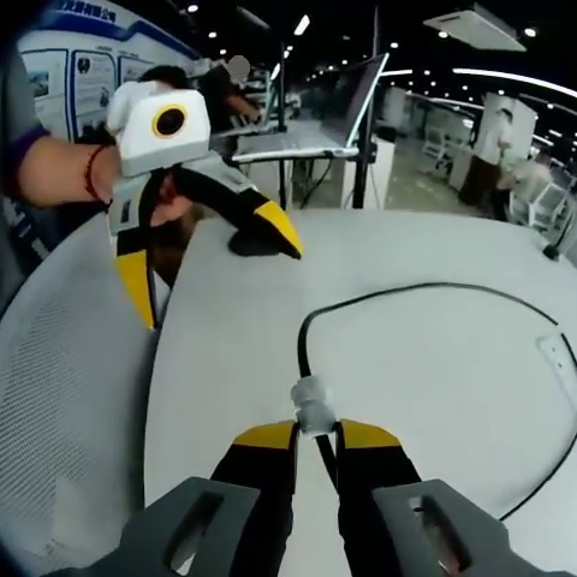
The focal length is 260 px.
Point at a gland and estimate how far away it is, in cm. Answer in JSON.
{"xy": [314, 406], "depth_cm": 11.2}
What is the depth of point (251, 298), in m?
0.350
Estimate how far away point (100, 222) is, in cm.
23.9
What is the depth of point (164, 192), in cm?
18.0
